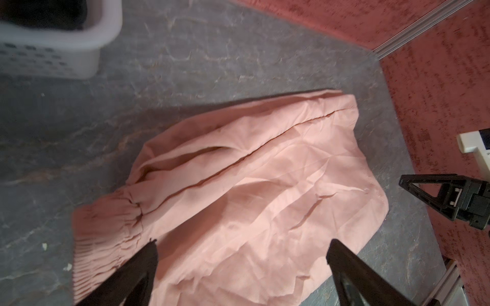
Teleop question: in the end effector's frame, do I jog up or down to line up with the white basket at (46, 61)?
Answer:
Shift up.
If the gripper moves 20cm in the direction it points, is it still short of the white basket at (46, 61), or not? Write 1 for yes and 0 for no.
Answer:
0
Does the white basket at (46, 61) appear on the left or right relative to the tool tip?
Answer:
I'd say left.
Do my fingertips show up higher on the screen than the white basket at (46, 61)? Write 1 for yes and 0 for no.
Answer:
0.
